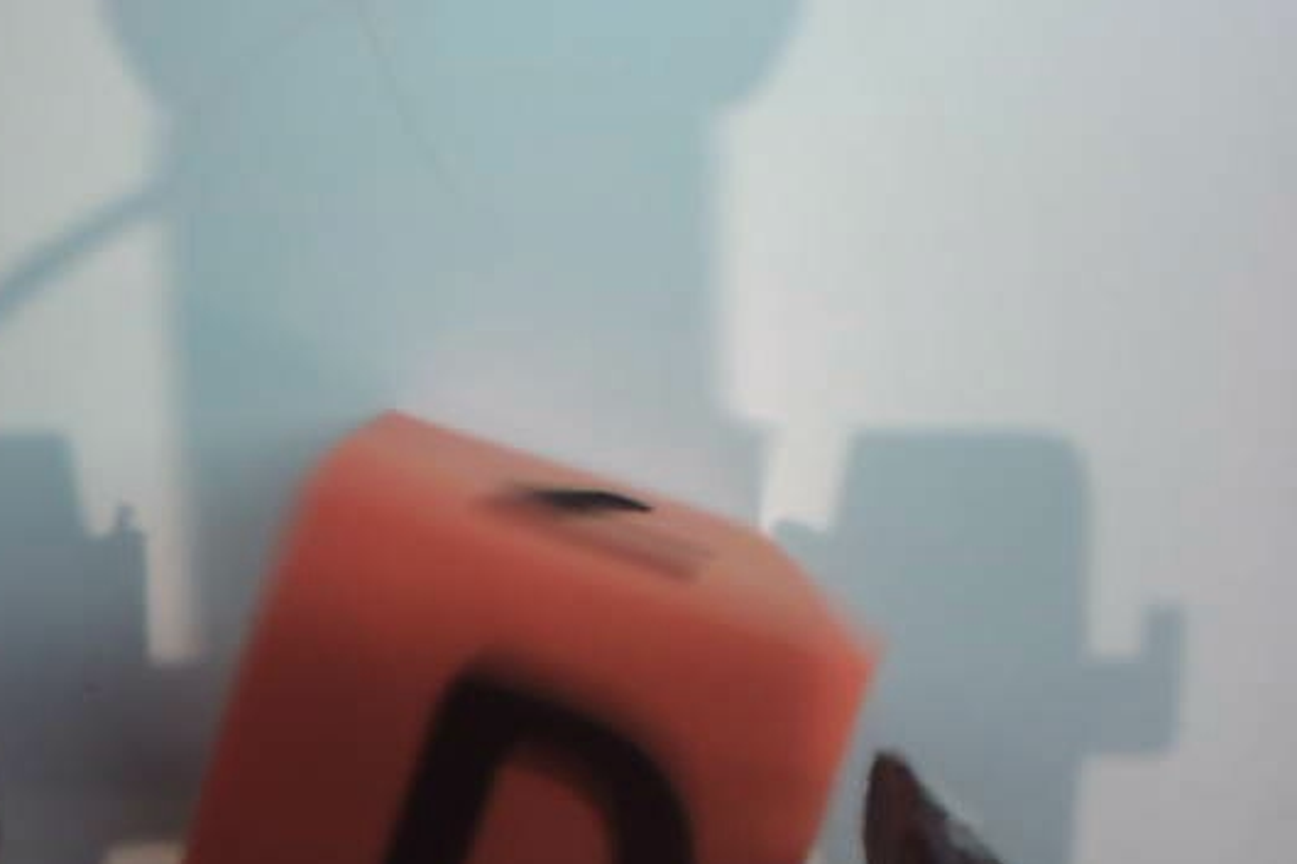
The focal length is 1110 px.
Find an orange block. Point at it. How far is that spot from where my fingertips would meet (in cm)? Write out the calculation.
Where the fingertips would meet: pixel (424, 779), depth ≈ 9.6 cm
Orange block: pixel (544, 703), depth ≈ 9.1 cm
Forward = object depth - fingertip depth = 9.1 - 9.6 = -0.5 cm
Right of the fingertips ≈ 1.0 cm
Down from the fingertips ≈ -0.8 cm
Straight-line distance = sqrt(forward^2 + right^2 + down^2) = sqrt((-0.5)^2 + 1.0^2 + (-0.8)^2) = 1.4 cm
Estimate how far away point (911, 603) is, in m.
0.147
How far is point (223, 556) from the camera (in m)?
0.145
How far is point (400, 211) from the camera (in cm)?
14.3
